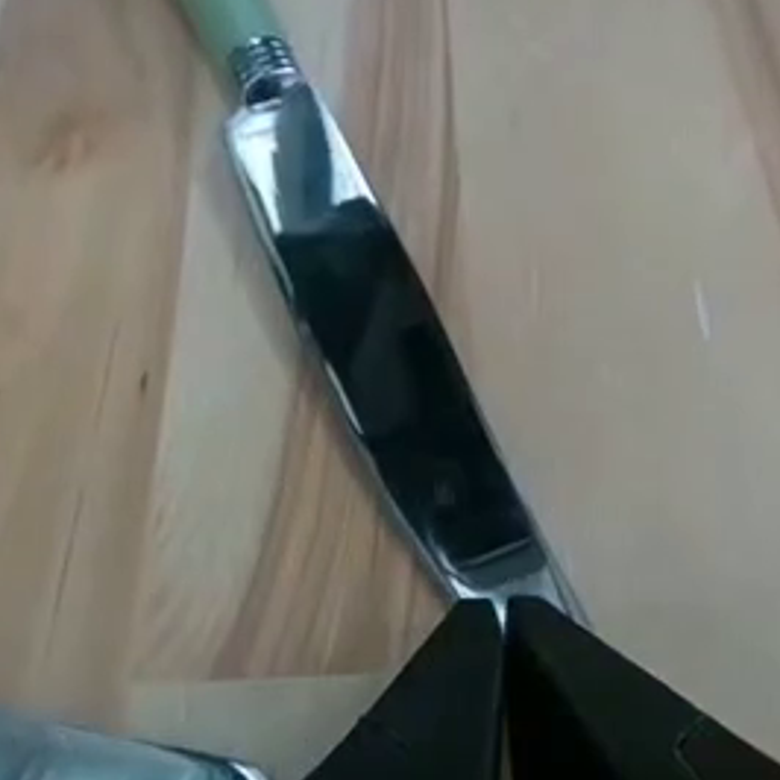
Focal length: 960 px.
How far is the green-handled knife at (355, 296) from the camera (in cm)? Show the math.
Real size ≈ 1.7 cm
Edge pixels: (300, 325), (415, 266)
Apparent size = sqrt((415 - 300)^2 + (325 - 266)^2) = 129 px
Depth = focal length * real size / apparent size = 960 * 1.7 / 129 = 12.7 cm
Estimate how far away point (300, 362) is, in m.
0.126
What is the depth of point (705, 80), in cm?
14.3
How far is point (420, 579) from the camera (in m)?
0.115
